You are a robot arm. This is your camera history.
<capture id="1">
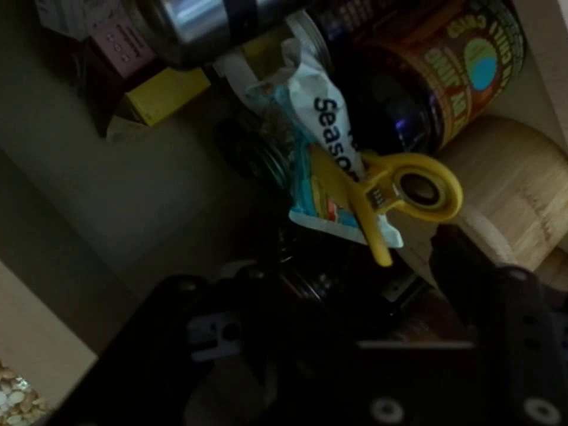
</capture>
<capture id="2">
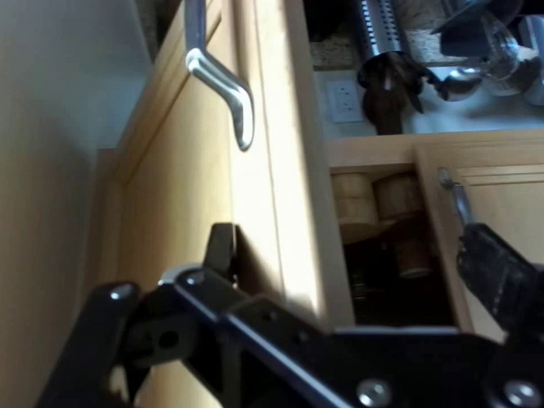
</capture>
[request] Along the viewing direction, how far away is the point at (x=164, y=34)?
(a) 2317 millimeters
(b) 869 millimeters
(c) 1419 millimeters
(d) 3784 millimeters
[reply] b
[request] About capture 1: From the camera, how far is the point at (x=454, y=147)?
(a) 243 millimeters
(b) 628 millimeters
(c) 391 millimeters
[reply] a
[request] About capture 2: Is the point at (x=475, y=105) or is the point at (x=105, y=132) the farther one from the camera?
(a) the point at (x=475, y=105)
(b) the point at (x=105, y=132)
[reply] a
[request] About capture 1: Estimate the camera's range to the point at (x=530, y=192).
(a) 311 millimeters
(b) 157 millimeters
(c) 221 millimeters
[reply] c
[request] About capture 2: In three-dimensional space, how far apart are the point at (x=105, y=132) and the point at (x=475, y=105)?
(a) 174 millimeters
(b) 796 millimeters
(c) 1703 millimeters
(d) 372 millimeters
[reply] b
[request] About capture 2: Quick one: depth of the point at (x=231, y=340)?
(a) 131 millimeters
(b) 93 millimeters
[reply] b
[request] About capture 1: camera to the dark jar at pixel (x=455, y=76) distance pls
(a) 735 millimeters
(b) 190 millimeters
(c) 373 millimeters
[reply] b
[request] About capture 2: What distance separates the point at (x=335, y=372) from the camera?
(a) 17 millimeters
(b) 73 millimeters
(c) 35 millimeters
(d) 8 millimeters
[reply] b
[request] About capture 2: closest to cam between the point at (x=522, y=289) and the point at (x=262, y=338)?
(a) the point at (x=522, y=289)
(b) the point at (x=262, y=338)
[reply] b
